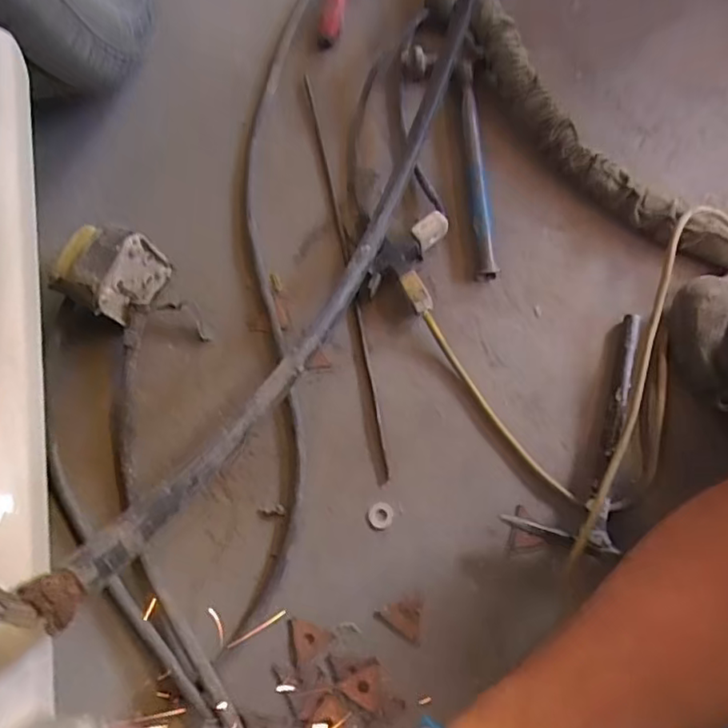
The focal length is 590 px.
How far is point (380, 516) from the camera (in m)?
0.56
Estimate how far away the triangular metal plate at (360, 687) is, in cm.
52.0
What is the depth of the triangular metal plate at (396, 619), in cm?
53.4
